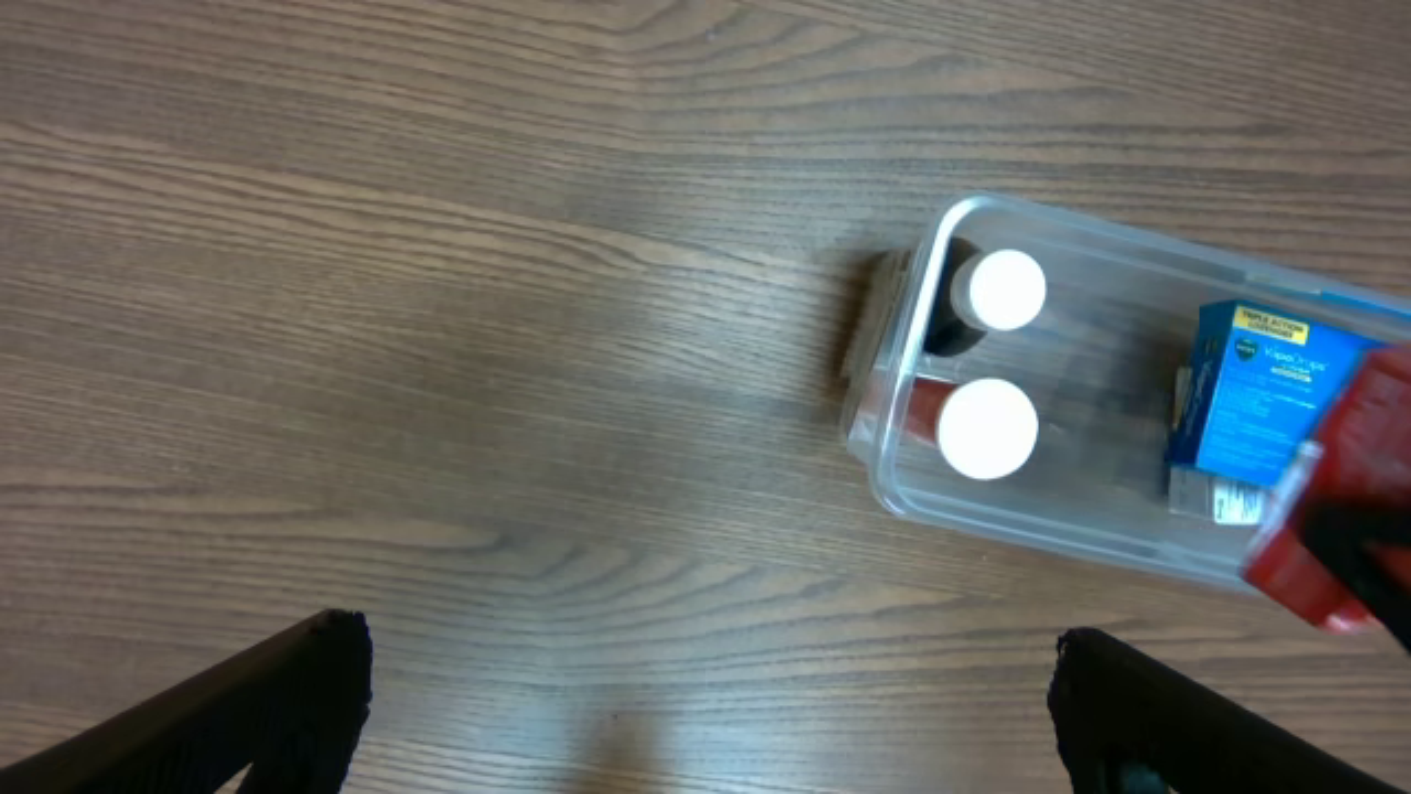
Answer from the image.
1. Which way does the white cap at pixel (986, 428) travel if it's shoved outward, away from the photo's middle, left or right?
right
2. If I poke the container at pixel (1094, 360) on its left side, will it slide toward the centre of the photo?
no
